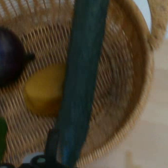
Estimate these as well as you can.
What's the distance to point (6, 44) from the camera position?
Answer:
37.0 cm
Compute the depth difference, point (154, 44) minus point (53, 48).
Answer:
-10.4 cm
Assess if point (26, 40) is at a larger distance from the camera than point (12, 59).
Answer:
yes
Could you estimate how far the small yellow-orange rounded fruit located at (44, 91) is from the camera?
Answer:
35.7 cm
